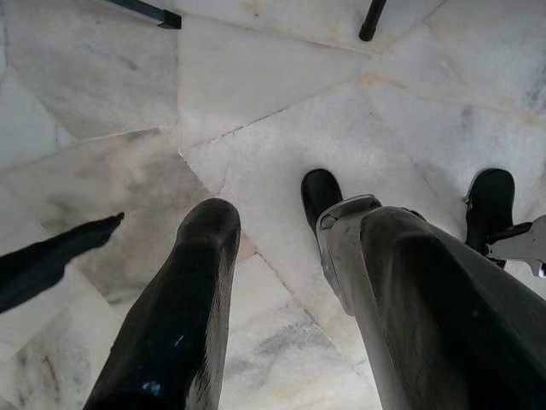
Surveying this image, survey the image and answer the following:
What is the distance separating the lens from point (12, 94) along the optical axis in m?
0.619

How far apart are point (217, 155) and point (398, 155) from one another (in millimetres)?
323

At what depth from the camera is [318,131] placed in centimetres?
61.2

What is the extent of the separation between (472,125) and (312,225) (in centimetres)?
32.8

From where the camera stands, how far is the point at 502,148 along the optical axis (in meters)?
0.604

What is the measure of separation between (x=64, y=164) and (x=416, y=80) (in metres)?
0.651

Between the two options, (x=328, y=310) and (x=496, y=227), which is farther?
(x=328, y=310)

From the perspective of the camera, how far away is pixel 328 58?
1.939 feet

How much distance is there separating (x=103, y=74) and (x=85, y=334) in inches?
19.39

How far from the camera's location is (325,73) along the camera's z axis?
0.596 m

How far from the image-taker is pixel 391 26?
0.571m

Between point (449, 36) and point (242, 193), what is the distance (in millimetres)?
444

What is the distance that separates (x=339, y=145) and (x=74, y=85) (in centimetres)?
48.5

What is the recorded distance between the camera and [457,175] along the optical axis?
24.19 inches

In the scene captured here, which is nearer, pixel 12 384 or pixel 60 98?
pixel 60 98

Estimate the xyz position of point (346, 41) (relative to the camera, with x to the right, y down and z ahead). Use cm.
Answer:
(11.5, -26.6, 57.6)

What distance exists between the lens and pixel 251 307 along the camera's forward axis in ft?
2.162

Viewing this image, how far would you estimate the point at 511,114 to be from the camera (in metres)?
0.595

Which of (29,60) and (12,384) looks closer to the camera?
(29,60)

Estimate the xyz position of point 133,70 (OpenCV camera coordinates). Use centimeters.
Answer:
(-25.3, -22.7, 60.0)

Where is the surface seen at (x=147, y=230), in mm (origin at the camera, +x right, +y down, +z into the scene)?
(-247, 56, 647)
